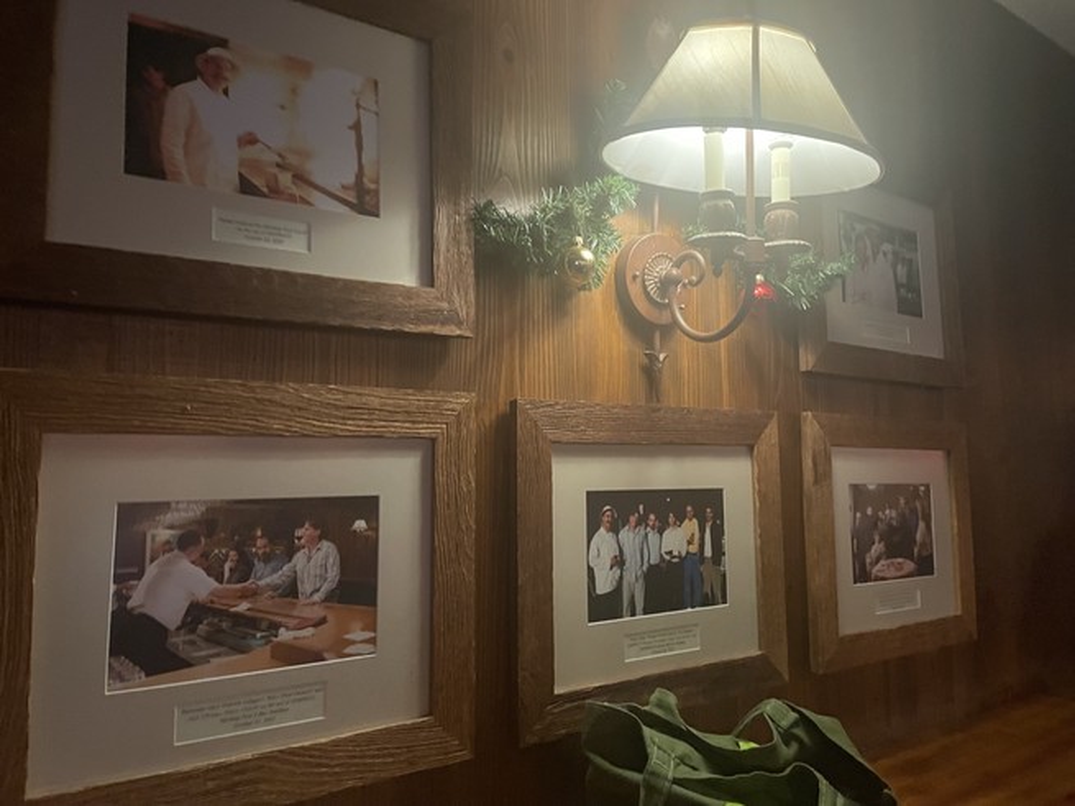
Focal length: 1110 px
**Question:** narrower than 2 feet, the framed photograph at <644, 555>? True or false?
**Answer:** true

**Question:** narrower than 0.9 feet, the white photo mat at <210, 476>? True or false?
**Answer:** false

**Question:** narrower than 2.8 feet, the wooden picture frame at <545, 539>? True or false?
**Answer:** true

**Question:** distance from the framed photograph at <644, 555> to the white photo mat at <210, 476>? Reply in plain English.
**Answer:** The Euclidean distance from the framed photograph at <644, 555> to the white photo mat at <210, 476> measures 1.8 feet.

